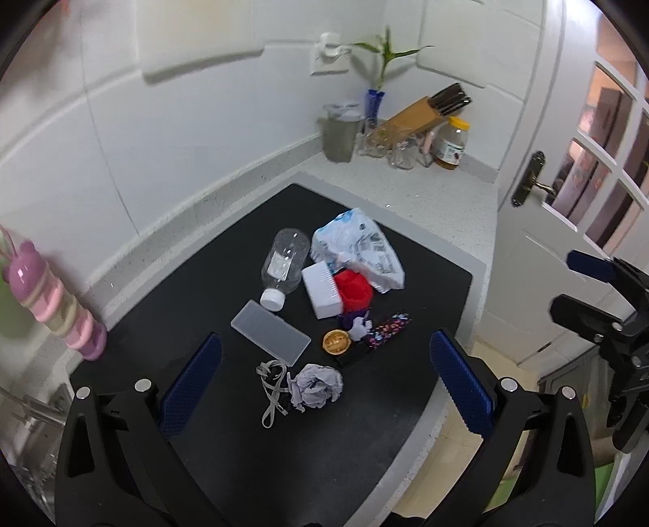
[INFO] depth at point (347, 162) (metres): 0.657
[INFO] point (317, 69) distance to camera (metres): 0.474
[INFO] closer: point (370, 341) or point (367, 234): point (370, 341)
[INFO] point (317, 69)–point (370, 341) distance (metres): 0.601
